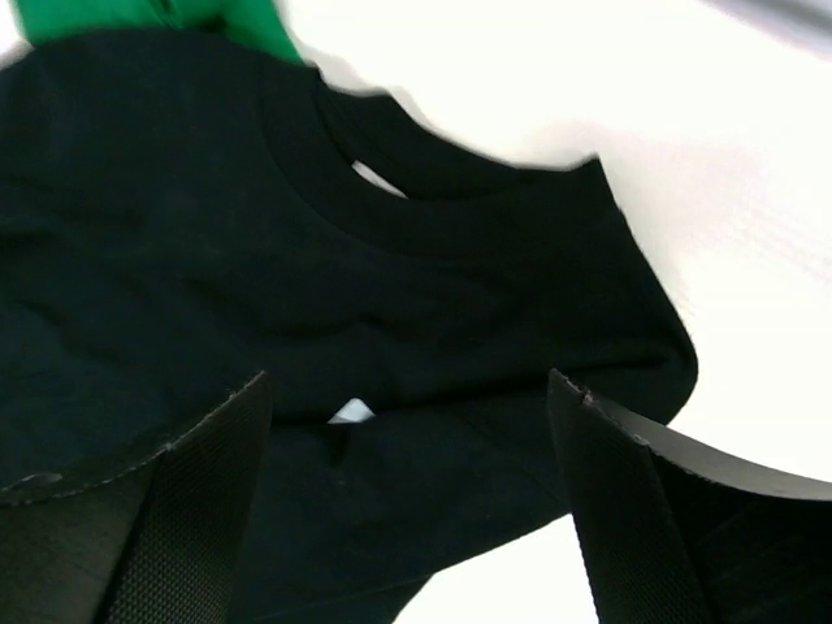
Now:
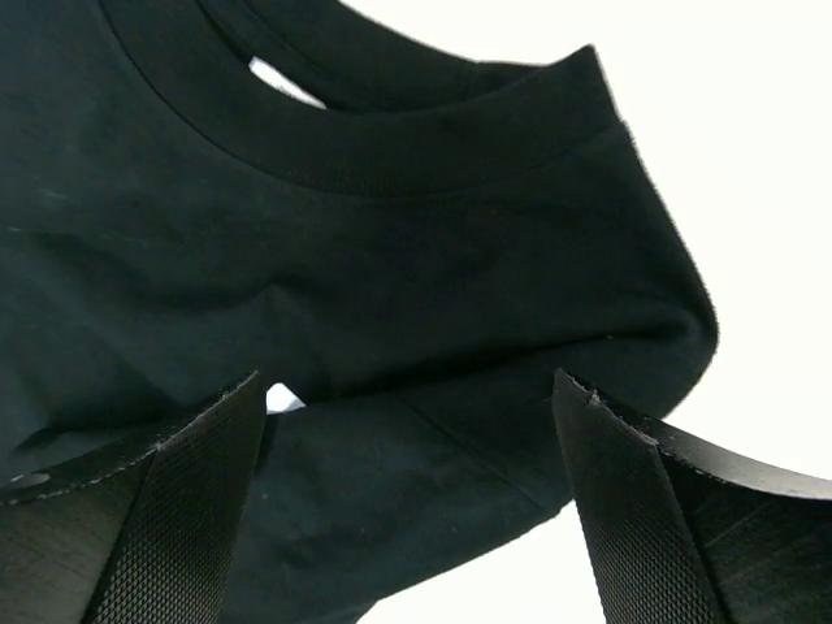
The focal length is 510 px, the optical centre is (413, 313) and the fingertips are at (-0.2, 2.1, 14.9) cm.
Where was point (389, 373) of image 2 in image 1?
[444, 391]
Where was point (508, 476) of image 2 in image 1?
[532, 471]
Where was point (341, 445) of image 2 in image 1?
[402, 444]
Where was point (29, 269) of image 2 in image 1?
[175, 305]
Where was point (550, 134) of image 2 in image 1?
[567, 219]
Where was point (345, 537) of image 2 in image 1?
[401, 520]
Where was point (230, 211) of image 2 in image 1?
[332, 267]
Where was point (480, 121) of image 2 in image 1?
[516, 208]
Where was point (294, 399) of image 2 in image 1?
[367, 410]
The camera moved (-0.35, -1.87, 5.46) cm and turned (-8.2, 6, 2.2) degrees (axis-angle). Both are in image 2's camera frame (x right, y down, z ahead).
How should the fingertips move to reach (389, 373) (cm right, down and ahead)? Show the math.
Same point in image 1: (444, 391)
Lens distortion: small
Corrected for the turn = (444, 391) rotated by (8.2, -6, -2.2) degrees = (392, 317)
Disparity in y = 317 - 373 = -56 px
Pixels from centre = 317 - 313 = 4 px
Depth = (focal length × move down - pixels from centre × move ahead) / disparity = (510 × (-1.87) - 4 × 5.46) / (-56) = (-953.7 - 21.84) / (-56) = -975.54 / (-56) = 17.4 cm
Right of the camera = (x - centre x) × depth / focal length = (389 - 413) × 17.4 / 510 = -0.8 cm
Down from the camera = (y - centre y) × depth / focal length = (373 - 313) × 17.4 / 510 = 2.0 cm
Offset = (right, down, depth) - fingertips = (-0.8, 2.0, 17.4) - (-0.2, 2.1, 14.9) = (-0.6, -0.1, 2.5) cm
Is that point where the fingertips would close? no
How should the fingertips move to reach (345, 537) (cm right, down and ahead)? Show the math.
Same point in image 1: (401, 520)
Lens distortion: small
Corrected for the turn = (401, 520) rotated by (8.2, -6, -2.2) degrees = (355, 442)
Disparity in y = 442 - 537 = -95 px
Pixels from centre = 442 - 313 = 129 px
Depth = (focal length × move down - pixels from centre × move ahead) / disparity = (510 × (-1.87) - 129 × 5.46) / (-95) = (-953.7 - 704.34) / (-95) = -1658.04 / (-95) = 17.5 cm
Right of the camera = (x - centre x) × depth / focal length = (345 - 413) × 17.5 / 510 = -2.3 cm
Down from the camera = (y - centre y) × depth / focal length = (537 - 313) × 17.5 / 510 = 7.7 cm
Offset = (right, down, depth) - fingertips = (-2.3, 7.7, 17.5) - (-0.2, 2.1, 14.9) = (-2.1, 5.6, 2.6) cm
Is that point where the fingertips would close? no
